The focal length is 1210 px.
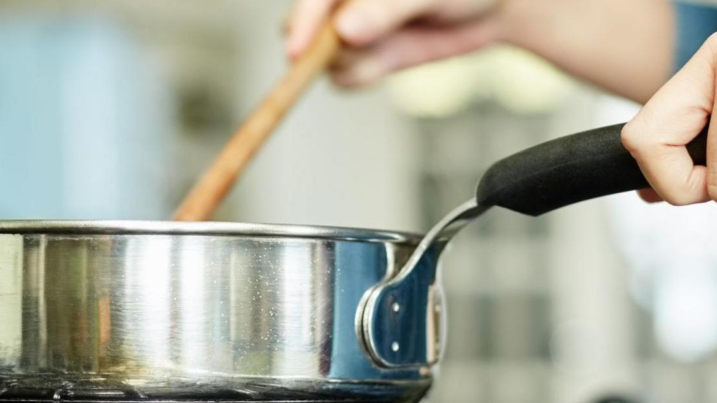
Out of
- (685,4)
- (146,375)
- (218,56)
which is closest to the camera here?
(146,375)

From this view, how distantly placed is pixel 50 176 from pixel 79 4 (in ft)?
2.00

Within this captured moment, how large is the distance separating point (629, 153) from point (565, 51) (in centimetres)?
36

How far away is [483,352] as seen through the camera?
150 inches

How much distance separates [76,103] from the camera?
2.83 metres

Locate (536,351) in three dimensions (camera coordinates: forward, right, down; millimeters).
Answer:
(3779, 556, 468)

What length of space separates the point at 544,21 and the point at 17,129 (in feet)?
7.28

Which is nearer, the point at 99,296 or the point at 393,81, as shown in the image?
the point at 99,296

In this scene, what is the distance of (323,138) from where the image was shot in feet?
12.6

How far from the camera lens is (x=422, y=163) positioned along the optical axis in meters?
3.89

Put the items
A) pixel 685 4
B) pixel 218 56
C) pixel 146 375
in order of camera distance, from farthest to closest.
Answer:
pixel 218 56 > pixel 685 4 > pixel 146 375

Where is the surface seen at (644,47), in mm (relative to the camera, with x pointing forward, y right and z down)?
(783, 187, -101)

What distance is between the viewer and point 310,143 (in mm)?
3859

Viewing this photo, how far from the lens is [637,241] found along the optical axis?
375 cm

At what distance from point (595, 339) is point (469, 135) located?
2.48ft

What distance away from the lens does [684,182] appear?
1.42 ft

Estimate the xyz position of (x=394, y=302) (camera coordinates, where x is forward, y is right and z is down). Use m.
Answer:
(0.52, 0.02, 0.04)

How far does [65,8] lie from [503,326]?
164 centimetres

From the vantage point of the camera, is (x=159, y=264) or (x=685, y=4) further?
(x=685, y=4)

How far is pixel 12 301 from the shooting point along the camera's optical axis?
18.8 inches

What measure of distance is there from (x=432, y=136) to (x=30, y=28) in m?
1.47

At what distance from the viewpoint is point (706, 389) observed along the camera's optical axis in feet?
12.1

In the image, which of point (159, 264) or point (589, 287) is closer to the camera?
point (159, 264)
